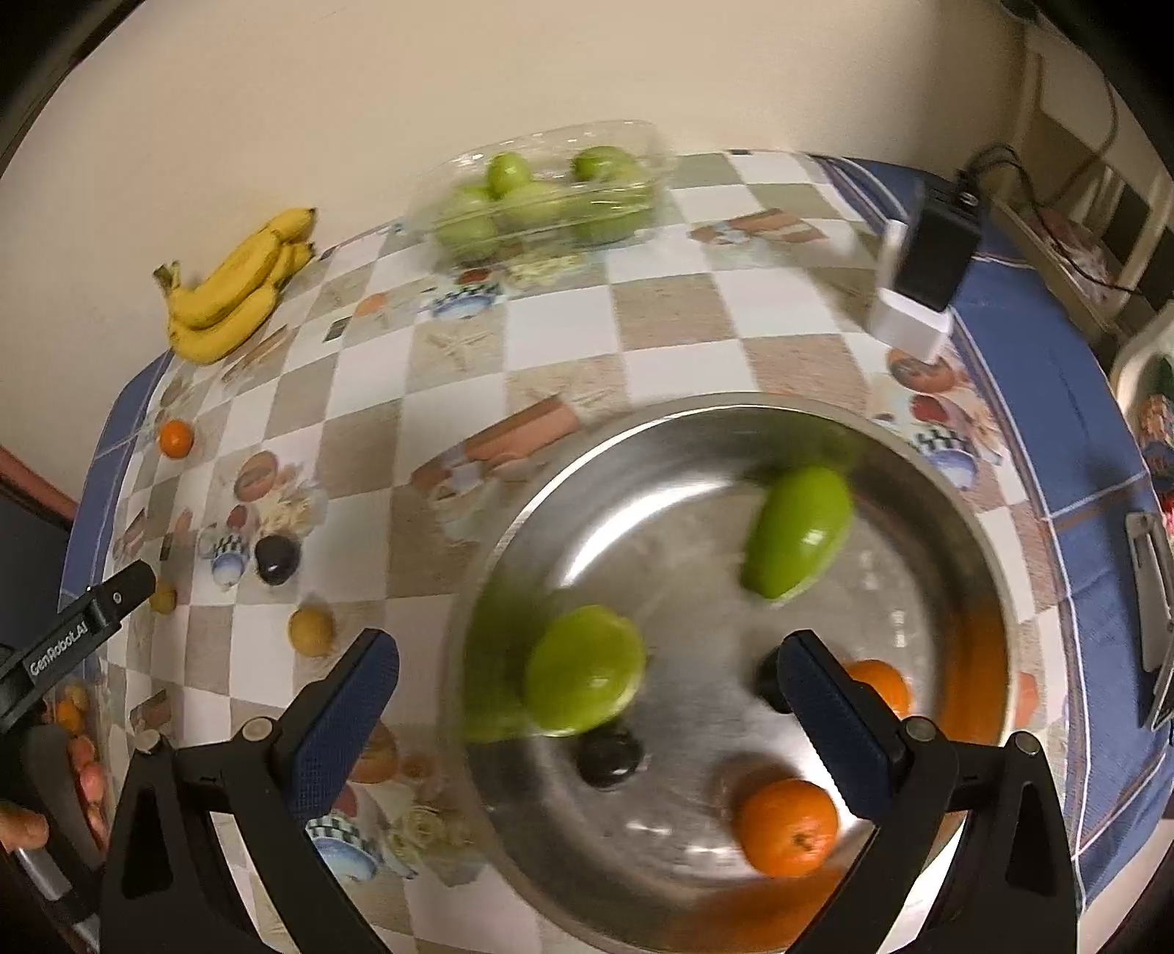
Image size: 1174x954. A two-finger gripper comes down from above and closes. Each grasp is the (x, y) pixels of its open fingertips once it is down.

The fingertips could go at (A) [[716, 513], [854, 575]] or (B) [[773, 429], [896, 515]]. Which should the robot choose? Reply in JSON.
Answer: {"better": "A", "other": "misses"}

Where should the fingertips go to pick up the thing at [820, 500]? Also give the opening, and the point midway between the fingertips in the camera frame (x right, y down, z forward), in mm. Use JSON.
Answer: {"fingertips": [[732, 503], [842, 575]], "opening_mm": 57, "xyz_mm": [85, 14, 174]}

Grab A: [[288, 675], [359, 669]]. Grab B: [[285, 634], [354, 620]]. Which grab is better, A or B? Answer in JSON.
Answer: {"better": "B", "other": "slips"}

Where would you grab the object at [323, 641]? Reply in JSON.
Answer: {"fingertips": [[313, 677], [325, 591]]}

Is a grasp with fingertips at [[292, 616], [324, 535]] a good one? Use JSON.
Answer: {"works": false, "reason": "misses"}

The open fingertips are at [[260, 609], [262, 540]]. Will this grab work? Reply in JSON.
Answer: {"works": false, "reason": "slips"}

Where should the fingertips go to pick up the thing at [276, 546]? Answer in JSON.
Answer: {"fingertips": [[271, 605], [298, 524]]}

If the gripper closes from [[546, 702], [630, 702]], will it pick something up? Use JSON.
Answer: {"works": false, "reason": "too_narrow"}

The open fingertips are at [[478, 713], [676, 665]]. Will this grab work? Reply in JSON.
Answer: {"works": false, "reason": "blocked"}

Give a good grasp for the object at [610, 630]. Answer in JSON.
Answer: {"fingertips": [[524, 735], [672, 639]]}

